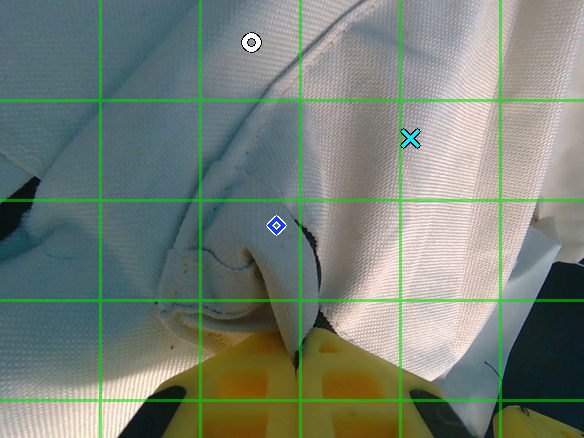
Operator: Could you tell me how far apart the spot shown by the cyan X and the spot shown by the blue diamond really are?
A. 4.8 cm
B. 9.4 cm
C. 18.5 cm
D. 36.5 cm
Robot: A
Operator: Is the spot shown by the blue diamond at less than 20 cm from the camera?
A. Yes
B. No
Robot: A
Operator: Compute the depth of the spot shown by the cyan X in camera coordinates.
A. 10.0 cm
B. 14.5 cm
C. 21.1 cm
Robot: A
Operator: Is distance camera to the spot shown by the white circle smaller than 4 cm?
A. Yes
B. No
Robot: B
